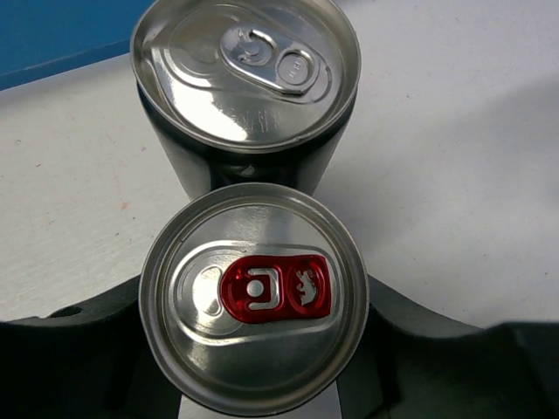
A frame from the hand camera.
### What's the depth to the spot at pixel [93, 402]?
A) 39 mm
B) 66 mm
B) 66 mm

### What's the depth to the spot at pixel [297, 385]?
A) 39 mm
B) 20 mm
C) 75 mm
C) 75 mm

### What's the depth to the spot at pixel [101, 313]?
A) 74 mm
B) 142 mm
A) 74 mm

